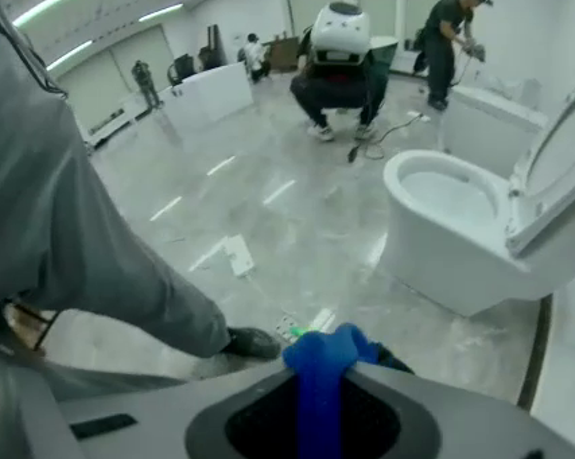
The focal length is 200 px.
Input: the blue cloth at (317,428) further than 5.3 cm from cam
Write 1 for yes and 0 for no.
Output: 1
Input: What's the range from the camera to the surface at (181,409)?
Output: 5 cm
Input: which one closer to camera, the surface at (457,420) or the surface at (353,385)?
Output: the surface at (457,420)
